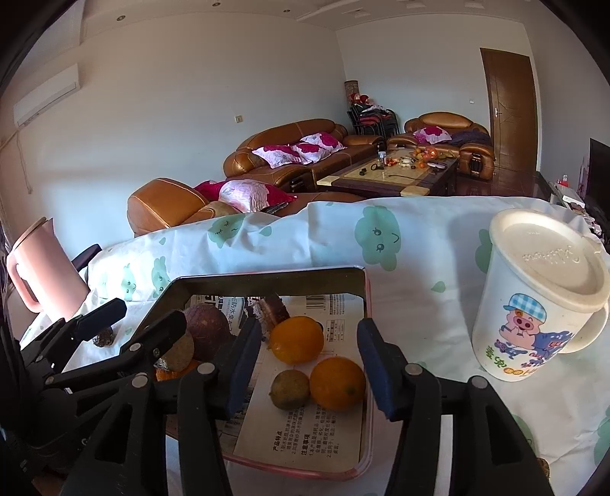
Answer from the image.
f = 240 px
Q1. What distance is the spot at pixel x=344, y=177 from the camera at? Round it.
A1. It's 1.58 m away.

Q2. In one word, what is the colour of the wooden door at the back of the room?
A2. Brown

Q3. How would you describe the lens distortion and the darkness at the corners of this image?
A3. The image shows wide-angle distortion, with dark areas at its corners.

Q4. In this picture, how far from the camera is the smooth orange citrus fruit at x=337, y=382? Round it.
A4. Maybe 0.12 m.

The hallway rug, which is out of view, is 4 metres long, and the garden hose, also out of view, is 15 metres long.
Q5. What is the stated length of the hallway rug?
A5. 4 metres

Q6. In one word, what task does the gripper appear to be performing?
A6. Grasping

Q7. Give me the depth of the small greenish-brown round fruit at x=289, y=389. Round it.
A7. About 0.13 m.

